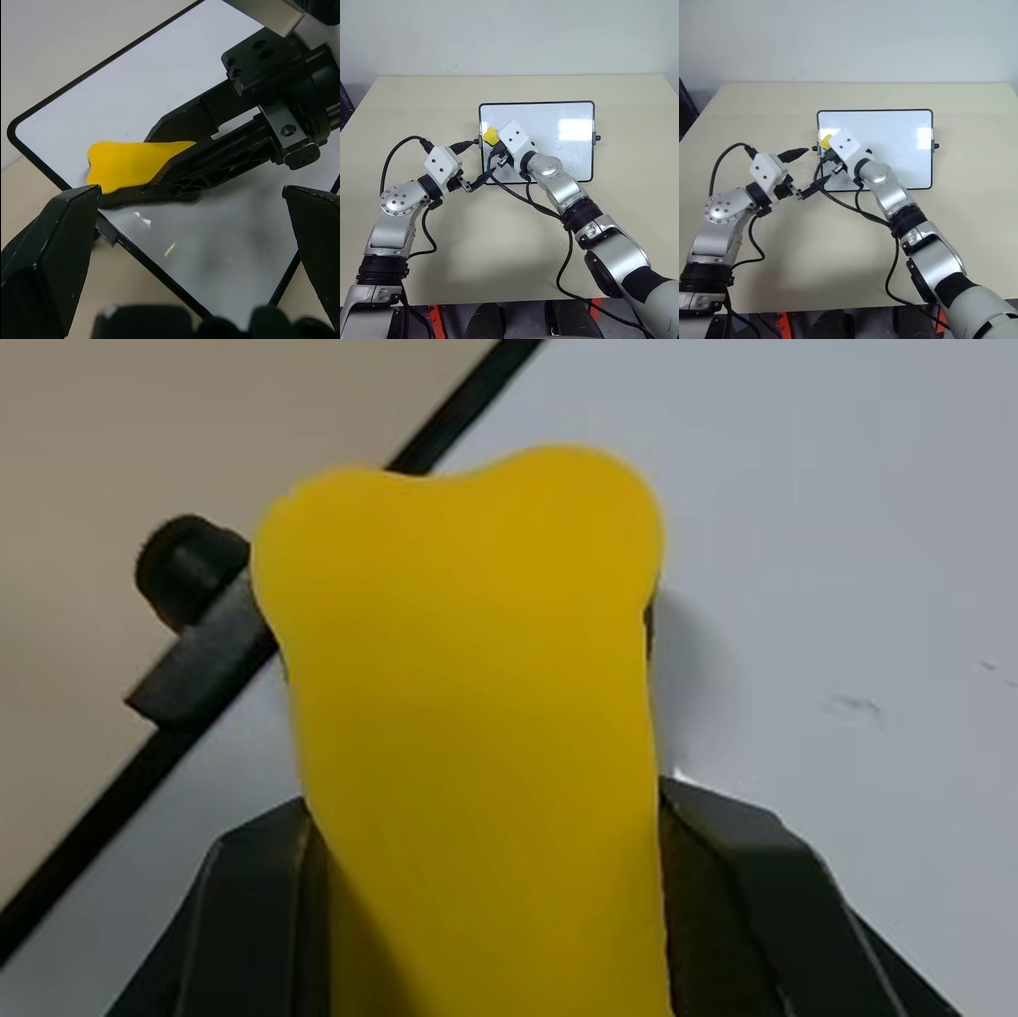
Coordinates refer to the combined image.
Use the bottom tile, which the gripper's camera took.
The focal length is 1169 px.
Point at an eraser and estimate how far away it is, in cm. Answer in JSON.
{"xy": [483, 862], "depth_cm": 9.1}
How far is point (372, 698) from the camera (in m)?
0.095
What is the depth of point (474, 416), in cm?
12.8
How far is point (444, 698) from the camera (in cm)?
9.4
